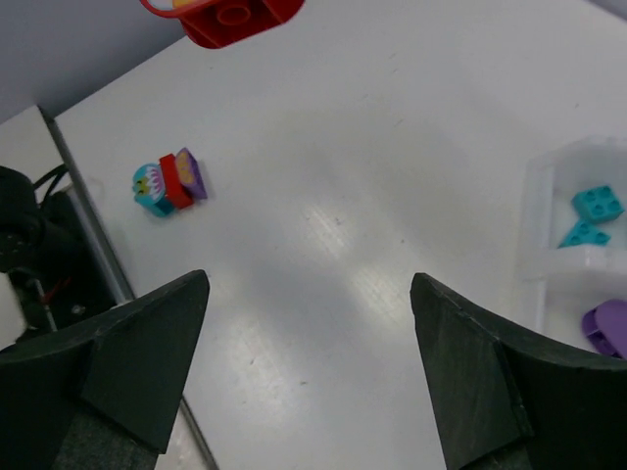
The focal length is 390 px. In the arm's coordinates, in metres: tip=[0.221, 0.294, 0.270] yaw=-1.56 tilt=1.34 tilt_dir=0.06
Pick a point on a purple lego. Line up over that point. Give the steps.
Purple lego: pixel (188, 168)
Spot straight below the gripper: (364, 366)
Error right in the image ≈ -0.203 m
Error up in the image ≈ 0.229 m
Image right, in the arm's axes = (cos(yaw), sin(yaw)) = (cos(-1.56), sin(-1.56)) = (0.011, -1.000)
Image up, in the arm's axes = (-sin(yaw), cos(yaw)) = (1.000, 0.011)
Move = error right × image right + error up × image up = -0.203 × (0.011, -1.000) + 0.229 × (1.000, 0.011) = (0.227, 0.206) m
New position = tip + move = (0.221, 0.294) + (0.227, 0.206) = (0.448, 0.500) m
Distance to move = √(0.227² + 0.206²) = 0.307 m
Lined up before the move (within 0.02 m)? 0.307 ≥ 0.02, so no
